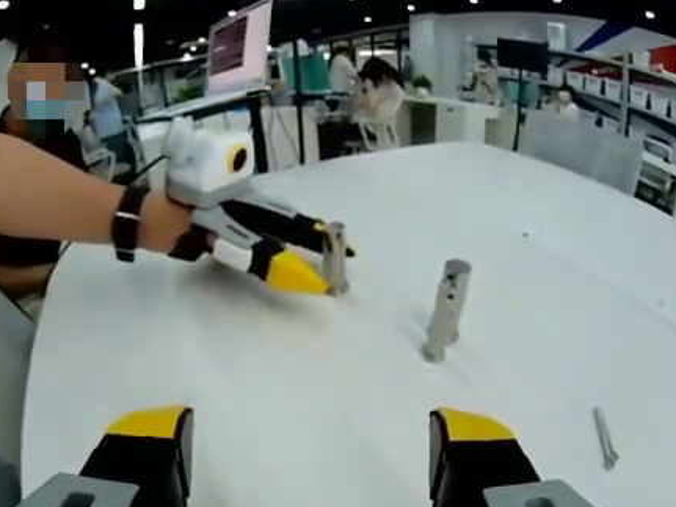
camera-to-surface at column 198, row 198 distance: 25.9 cm
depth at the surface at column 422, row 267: 33.8 cm
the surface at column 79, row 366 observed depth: 20.4 cm
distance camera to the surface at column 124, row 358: 22.0 cm
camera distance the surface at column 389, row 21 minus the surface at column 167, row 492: 481.3 cm
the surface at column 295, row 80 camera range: 173.3 cm
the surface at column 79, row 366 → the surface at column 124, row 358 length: 4.7 cm
